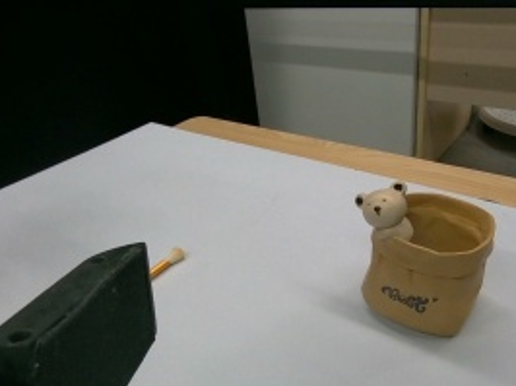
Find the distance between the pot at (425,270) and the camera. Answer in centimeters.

26.0 cm.

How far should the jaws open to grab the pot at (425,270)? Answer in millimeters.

73 mm.

